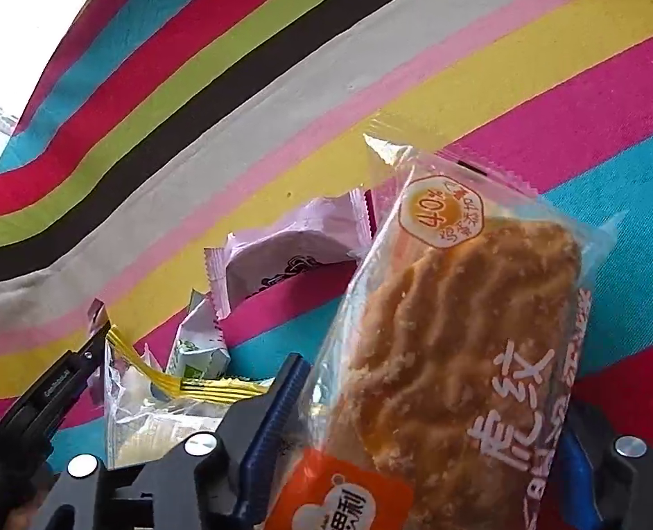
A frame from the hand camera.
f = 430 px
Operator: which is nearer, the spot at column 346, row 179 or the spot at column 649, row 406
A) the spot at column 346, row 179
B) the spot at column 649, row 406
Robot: B)
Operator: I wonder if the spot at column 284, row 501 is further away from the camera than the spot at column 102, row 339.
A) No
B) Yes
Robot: A)
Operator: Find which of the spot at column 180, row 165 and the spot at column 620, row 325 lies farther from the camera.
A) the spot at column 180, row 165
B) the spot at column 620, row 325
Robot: A)
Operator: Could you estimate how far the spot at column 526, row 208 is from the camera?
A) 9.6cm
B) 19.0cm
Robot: A)
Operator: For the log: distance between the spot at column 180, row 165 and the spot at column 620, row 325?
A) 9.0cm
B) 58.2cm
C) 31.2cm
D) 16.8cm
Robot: C)
